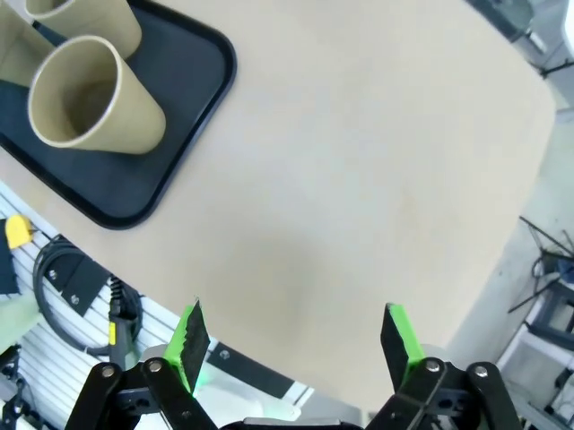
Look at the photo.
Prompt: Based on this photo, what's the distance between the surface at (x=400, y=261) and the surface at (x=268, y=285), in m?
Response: 0.165 metres.

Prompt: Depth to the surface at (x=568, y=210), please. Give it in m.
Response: 1.389 metres.

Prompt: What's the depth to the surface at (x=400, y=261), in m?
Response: 0.388 metres.

